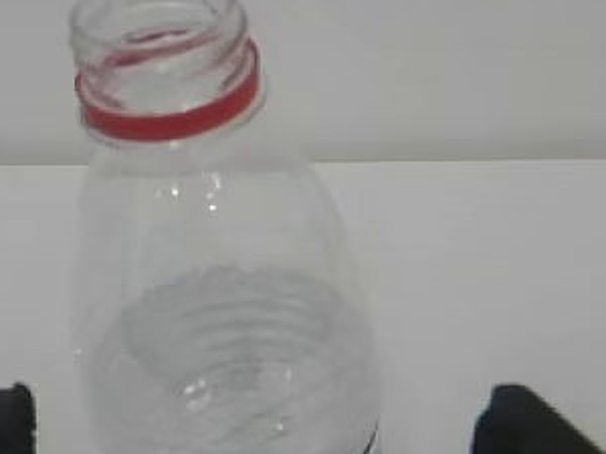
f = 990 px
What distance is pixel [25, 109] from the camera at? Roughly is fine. ~0.51 m
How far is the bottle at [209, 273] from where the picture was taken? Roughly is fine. ~0.17 m
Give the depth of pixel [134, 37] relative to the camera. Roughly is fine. ~0.16 m
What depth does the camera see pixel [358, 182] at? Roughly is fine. ~0.46 m
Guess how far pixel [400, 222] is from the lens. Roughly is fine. ~0.44 m
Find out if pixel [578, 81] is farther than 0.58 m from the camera no
